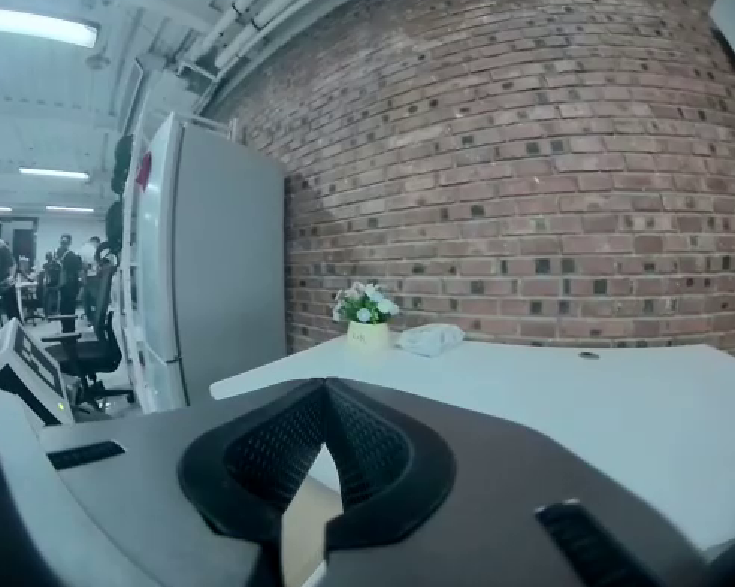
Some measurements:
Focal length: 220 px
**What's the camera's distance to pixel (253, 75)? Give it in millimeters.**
990

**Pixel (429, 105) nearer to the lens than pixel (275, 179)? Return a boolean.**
true

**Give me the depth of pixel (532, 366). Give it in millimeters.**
477

